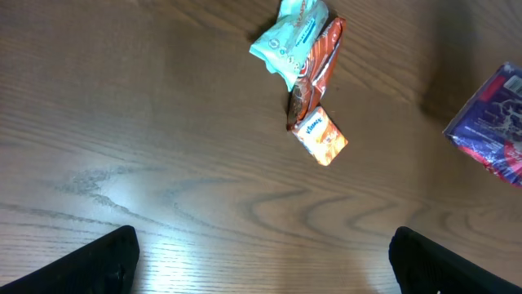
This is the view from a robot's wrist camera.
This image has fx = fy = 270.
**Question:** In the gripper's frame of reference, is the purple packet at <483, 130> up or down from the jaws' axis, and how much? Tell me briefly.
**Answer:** Go 2.6 in down.

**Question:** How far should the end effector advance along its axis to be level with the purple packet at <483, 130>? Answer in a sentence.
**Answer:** Measured along the approach axis, the fingertips are short of the purple packet at <483, 130> by 10.5 in.

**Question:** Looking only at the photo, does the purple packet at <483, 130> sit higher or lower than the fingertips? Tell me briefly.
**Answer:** In the photo, the purple packet at <483, 130> appears higher than the fingertips.

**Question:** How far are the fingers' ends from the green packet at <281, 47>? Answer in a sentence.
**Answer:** From the end effector fingertips to the green packet at <281, 47> it is 11.2 in.

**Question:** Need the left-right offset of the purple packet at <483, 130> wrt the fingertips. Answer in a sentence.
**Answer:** To be in line with the purple packet at <483, 130>, the fingertips should slide 12.0 in to the right.

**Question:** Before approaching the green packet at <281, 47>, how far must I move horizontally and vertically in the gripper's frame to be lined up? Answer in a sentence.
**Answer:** It's 0.9 in to the right and 1.5 in up in the gripper's frame.

